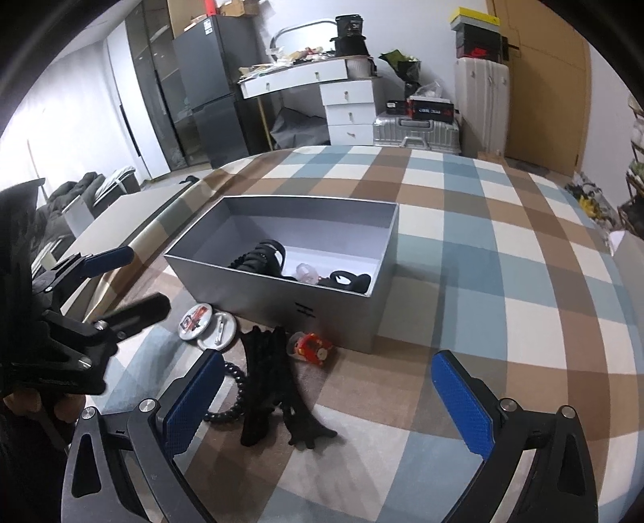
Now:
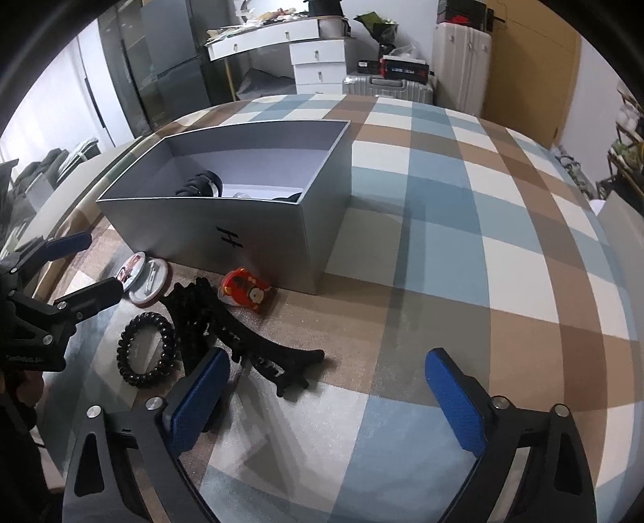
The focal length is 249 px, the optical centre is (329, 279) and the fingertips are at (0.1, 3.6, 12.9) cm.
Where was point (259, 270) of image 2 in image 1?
[323, 332]
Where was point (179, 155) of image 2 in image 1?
[237, 214]
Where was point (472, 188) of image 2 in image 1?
[498, 250]
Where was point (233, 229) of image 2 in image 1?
[309, 305]
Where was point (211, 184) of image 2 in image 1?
[276, 252]
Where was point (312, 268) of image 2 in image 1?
[369, 334]
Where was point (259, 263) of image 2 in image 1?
[325, 328]
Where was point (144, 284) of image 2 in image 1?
[212, 334]
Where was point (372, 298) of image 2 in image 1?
[415, 356]
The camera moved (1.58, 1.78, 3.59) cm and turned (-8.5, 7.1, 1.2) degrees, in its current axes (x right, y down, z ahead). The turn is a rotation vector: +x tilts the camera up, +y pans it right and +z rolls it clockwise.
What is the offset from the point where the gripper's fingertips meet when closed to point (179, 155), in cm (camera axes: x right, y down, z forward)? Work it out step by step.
In image 1: (237, 214)
Lens distortion: too large to triangulate
Estimated depth ≈ 18.7 cm
Right of the camera ≈ -14.6 cm
Down from the camera ≈ -12.1 cm
Offset = (right, down, depth) - fingertips = (-14.6, -12.1, 18.7) - (0.1, 3.6, 12.9) = (-14.7, -15.7, 5.8) cm
Between the fingers? no
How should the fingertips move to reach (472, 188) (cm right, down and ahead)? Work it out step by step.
In image 1: (498, 250)
Lens distortion: too large to triangulate
Estimated depth ≈ 19.5 cm
Right of the camera ≈ 13.5 cm
Down from the camera ≈ -8.6 cm
Offset = (right, down, depth) - fingertips = (13.5, -8.6, 19.5) - (0.1, 3.6, 12.9) = (13.4, -12.2, 6.6) cm
Between the fingers? no
